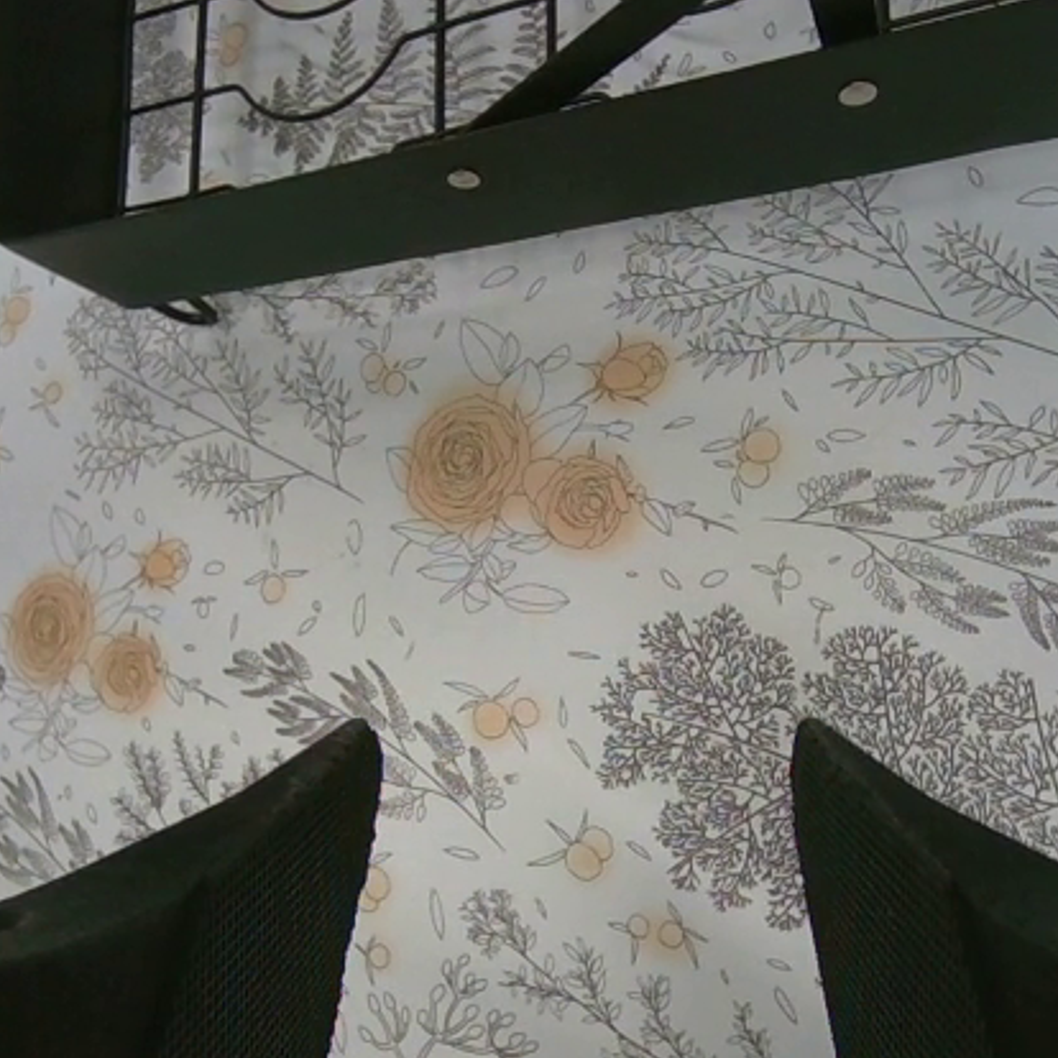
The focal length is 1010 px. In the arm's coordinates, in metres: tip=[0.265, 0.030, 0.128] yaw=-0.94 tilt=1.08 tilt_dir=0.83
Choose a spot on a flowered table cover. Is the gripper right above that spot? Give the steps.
Flowered table cover: pixel (990, 463)
Where the gripper would land: (750, 763)
Gap right in the image ≈ 0.062 m
Gap up in the image ≈ 0.072 m
Image right, in the arm's axes = (cos(yaw), sin(yaw)) = (cos(-0.94), sin(-0.94)) = (0.590, -0.808)
Image up, in the arm's axes = (-sin(yaw), cos(yaw)) = (0.808, 0.590)
Move = gap right · image right + gap up · image up = 0.062 · (0.590, -0.808) + 0.072 · (0.808, 0.590) = (0.095, -0.008) m
Target = tip + move = (0.265, 0.030) + (0.095, -0.008) = (0.360, 0.022) m
Length of the move = √(0.095² + (-0.008)²) = 0.095 m
Lined up (within 0.02 m)? 0.095 ≥ 0.02, so no
